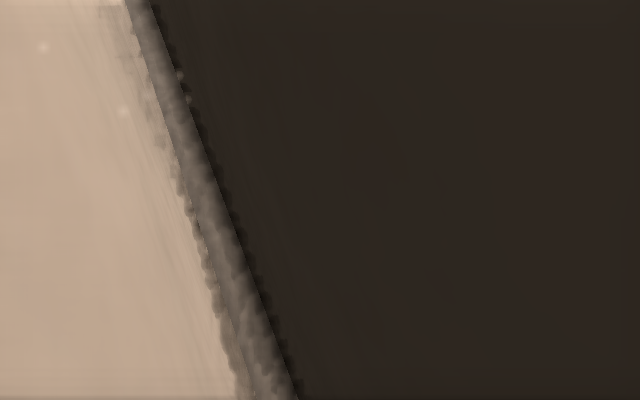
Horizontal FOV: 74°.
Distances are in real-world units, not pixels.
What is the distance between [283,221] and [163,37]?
4.209 ft

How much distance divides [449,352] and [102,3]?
494mm

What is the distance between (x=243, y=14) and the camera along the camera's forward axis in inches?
8.37

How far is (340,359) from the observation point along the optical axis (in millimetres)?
275

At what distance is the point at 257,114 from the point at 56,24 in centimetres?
11.8

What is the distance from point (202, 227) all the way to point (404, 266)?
1.015 meters

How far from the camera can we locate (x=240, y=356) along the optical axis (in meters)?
0.806

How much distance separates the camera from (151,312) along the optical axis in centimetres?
16.0

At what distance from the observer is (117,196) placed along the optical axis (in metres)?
0.172

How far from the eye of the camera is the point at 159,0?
34.69 inches

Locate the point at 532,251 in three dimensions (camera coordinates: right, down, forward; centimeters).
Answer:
(3.6, 0.9, 7.1)

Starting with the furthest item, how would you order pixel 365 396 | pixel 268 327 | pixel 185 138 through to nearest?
pixel 185 138 > pixel 268 327 > pixel 365 396

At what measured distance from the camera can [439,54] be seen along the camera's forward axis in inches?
3.05

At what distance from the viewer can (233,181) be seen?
2.025ft

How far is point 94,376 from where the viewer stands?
8.6 cm

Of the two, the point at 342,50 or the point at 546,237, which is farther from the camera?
the point at 342,50

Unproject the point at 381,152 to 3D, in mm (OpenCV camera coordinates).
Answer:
(17, -13, 114)

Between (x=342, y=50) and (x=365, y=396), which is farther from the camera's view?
(x=365, y=396)

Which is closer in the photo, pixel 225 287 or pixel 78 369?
pixel 78 369

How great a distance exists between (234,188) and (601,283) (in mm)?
608

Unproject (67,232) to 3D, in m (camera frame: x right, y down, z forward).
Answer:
(-0.060, 0.008, 0.099)

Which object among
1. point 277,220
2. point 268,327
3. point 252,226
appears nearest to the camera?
point 277,220
